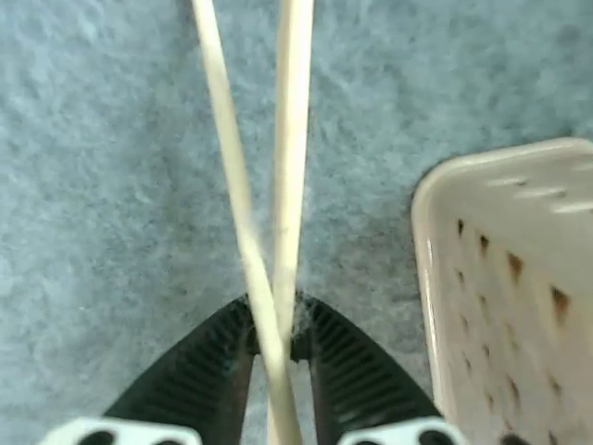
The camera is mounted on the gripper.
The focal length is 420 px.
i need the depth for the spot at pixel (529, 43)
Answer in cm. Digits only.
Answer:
14.0
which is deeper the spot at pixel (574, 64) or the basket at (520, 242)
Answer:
spot at pixel (574, 64)
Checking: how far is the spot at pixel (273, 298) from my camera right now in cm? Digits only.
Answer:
11.6
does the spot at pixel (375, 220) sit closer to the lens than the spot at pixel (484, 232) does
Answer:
no
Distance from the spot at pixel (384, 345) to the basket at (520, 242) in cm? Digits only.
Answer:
9.1
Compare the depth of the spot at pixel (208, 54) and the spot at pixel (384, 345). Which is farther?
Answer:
spot at pixel (384, 345)
